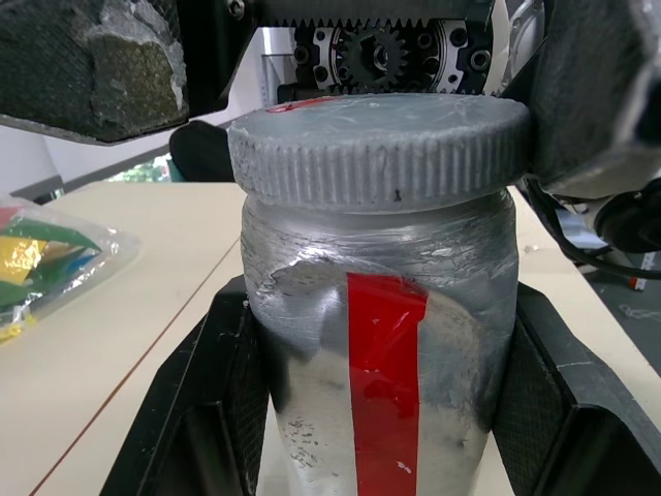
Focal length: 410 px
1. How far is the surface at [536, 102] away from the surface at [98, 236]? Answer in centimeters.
43.0
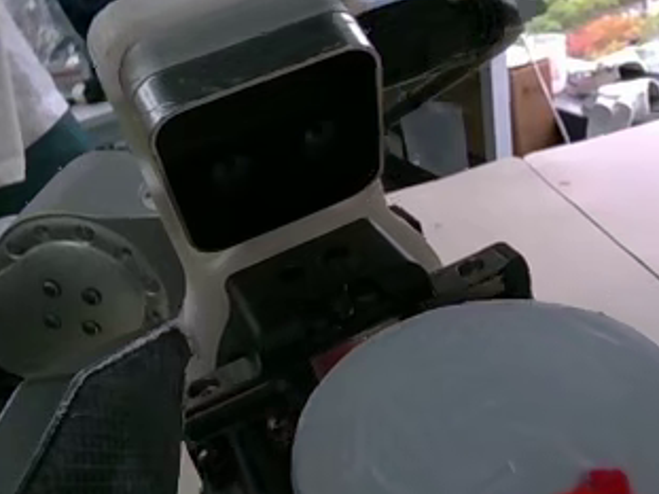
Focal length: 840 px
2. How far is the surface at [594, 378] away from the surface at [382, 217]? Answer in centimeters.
8.6
